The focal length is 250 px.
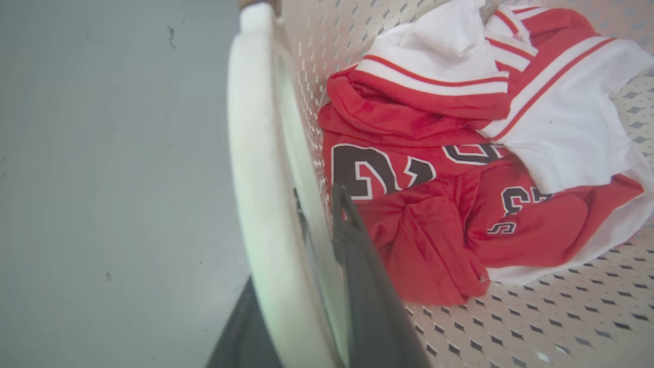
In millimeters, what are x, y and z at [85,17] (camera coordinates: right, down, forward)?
(-437, -290, 425)

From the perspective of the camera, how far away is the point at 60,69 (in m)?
0.420

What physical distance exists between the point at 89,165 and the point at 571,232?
0.659 metres

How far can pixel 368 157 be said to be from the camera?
0.217 m

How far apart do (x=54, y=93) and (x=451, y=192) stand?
2.125 ft

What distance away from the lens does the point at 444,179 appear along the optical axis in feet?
0.737

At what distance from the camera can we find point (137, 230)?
411 millimetres

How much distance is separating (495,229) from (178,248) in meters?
0.446

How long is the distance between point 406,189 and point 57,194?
0.568 meters

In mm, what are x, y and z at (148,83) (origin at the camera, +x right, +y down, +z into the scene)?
(-307, -160, 424)

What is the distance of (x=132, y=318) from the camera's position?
0.406 m

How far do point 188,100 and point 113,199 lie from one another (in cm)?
21.1

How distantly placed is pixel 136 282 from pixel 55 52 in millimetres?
438

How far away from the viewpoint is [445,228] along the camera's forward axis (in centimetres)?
21.9

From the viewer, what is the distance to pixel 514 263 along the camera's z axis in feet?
0.715

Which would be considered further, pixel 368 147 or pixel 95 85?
pixel 95 85

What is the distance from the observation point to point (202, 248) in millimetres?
411

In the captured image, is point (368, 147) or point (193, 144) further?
point (193, 144)

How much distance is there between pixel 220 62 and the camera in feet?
1.398

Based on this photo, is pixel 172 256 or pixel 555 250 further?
pixel 172 256

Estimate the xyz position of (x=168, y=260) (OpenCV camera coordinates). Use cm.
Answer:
(-26.2, 14.1, 41.0)
